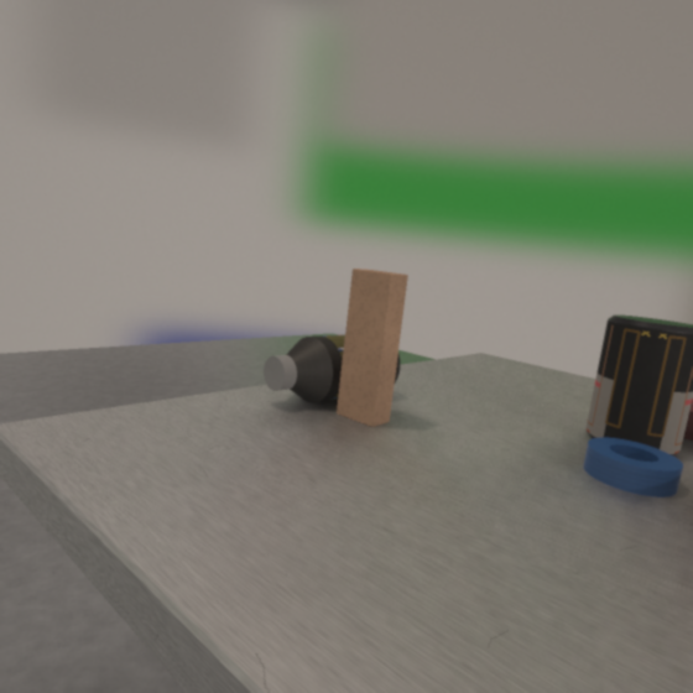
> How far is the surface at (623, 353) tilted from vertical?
0 deg
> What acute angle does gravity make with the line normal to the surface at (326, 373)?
84 deg
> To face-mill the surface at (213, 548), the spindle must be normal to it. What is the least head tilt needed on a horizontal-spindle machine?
90 deg
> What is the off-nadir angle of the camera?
80 deg
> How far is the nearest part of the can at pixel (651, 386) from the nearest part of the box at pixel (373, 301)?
180 millimeters
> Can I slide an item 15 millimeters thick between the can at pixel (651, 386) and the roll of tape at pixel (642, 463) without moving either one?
yes
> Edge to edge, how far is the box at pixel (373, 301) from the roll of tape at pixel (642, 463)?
153 millimeters
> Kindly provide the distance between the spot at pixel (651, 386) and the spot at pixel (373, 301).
233 millimeters
